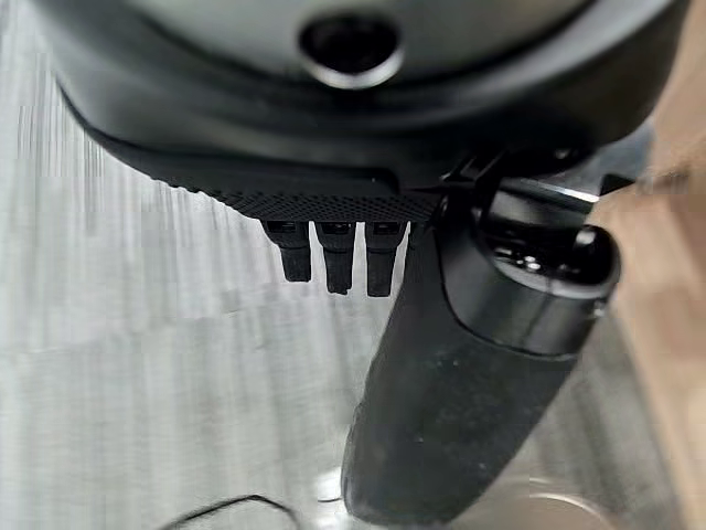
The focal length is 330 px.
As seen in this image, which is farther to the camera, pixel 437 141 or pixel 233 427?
pixel 233 427

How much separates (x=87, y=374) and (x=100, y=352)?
0.129ft

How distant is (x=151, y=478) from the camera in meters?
0.530

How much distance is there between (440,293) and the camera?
0.064m

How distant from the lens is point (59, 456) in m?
0.535

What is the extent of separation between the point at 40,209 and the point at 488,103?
897 millimetres

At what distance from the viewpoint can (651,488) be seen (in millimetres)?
525

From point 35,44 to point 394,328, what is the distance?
1189 millimetres

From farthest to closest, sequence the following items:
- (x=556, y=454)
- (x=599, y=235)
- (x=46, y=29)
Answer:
(x=556, y=454) > (x=599, y=235) > (x=46, y=29)

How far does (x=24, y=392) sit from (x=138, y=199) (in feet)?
1.245

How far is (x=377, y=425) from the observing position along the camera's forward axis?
0.278 ft

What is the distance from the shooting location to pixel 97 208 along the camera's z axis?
656 millimetres

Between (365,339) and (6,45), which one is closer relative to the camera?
(365,339)

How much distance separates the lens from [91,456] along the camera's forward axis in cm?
53.6

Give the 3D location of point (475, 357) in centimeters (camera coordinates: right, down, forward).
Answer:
(1.9, 1.5, 6.1)

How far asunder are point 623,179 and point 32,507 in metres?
0.818

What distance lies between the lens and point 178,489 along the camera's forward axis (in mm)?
526

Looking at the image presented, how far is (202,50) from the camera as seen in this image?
4.3 cm

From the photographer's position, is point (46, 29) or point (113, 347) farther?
point (113, 347)

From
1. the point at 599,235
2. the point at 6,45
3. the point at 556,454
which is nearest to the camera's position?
the point at 599,235

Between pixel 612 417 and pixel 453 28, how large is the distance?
27.16 inches

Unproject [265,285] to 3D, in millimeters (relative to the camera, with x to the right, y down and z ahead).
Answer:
(-188, 16, 614)

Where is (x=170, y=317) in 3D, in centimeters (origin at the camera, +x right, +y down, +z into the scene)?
(-34.9, 7.2, 59.8)
